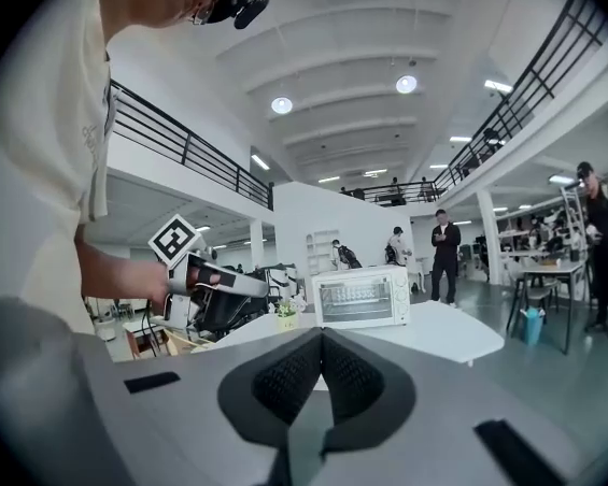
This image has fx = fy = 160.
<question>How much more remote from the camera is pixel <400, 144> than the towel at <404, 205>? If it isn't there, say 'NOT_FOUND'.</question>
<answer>NOT_FOUND</answer>
